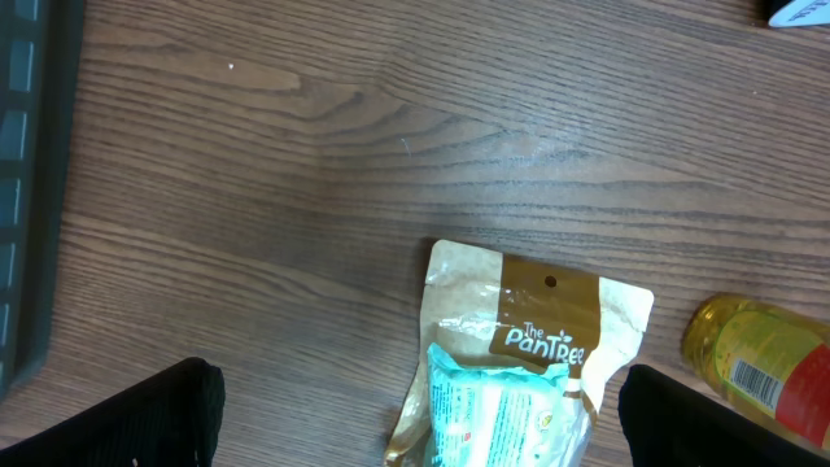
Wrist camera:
If the robot clears objects from right to left in the image, which does it pick first, the bottle at pixel 756,349 or the packet at pixel 516,311?
the bottle
If things can only be pushed leftward in the camera's view, which of the packet at pixel 516,311 or the bottle at pixel 756,349 should be pushed to widen the gap between them?
the packet
